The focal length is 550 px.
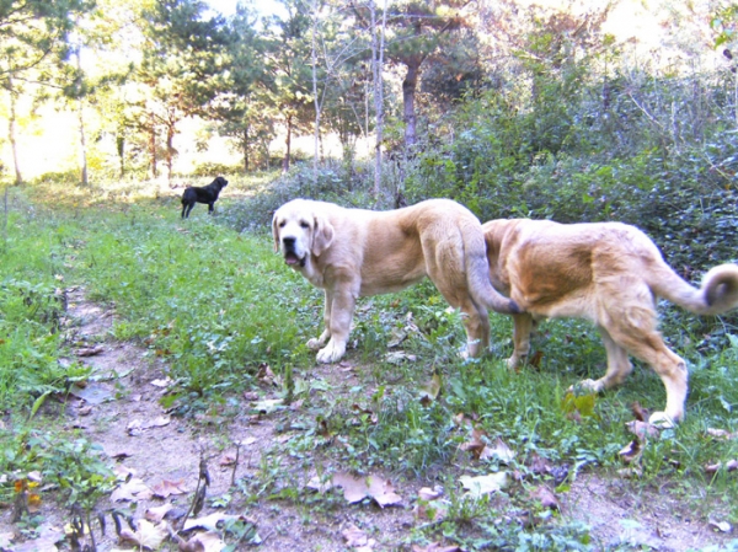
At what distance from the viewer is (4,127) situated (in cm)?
3023

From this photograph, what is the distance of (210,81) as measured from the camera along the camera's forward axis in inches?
894

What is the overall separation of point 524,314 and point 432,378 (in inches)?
34.1

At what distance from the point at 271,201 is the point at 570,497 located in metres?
12.3

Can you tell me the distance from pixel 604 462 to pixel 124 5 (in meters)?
31.6

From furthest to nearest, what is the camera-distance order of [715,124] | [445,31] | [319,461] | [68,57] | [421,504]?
[445,31] > [68,57] > [715,124] > [319,461] > [421,504]

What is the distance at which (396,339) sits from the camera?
200 inches

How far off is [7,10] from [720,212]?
48.0 ft

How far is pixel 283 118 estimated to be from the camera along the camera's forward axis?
2909 centimetres

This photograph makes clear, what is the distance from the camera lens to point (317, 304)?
646cm

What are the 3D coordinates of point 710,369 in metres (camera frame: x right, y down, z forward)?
(2.35, 0.64, 3.76)

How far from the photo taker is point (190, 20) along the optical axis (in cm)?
2266

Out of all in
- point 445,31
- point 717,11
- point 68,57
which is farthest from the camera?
point 445,31

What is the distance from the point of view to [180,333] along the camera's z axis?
16.1 ft

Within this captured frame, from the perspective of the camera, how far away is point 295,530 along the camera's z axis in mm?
2473

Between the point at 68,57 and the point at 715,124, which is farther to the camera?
the point at 68,57

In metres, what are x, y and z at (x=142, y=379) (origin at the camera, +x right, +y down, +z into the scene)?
(-1.84, 0.84, 4.43)

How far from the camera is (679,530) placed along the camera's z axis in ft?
7.81

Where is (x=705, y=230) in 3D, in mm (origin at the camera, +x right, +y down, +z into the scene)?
(3015, -408, 4902)

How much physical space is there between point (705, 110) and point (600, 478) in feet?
19.1

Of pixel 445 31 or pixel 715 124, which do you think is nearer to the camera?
pixel 715 124

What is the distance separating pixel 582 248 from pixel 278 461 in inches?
90.1

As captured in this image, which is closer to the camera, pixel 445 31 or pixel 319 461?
pixel 319 461
